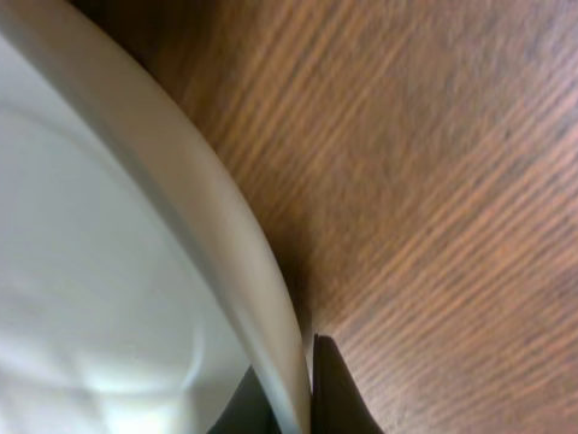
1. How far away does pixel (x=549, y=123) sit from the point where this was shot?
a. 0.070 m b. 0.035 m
a.
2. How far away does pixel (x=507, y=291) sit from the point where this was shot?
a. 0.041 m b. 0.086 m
b.
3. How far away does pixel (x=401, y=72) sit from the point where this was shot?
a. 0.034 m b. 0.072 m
b.
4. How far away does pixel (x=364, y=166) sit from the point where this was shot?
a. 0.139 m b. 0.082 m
b.
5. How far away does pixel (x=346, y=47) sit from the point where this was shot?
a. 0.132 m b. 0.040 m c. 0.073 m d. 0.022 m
c.
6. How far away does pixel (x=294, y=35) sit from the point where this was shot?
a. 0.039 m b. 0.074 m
b.
